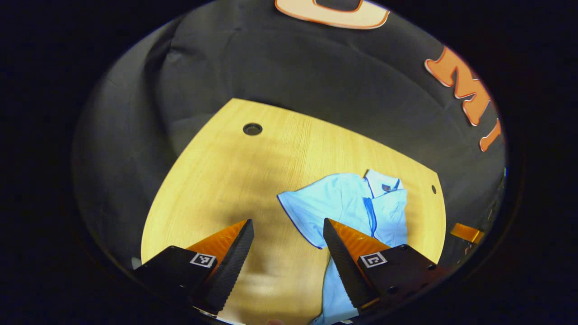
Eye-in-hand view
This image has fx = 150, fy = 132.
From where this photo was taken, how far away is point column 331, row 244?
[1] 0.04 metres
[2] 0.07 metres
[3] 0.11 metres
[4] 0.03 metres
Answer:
3
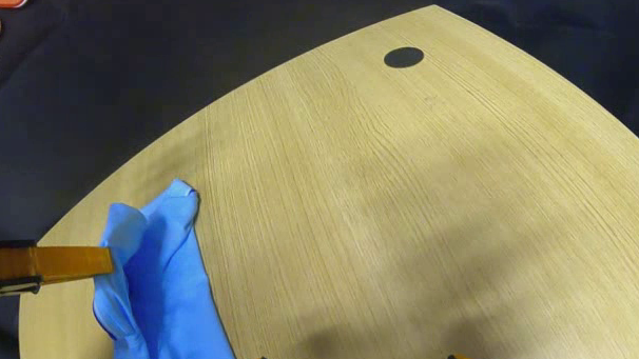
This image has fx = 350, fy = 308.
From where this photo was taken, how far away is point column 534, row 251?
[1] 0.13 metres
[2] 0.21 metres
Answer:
2
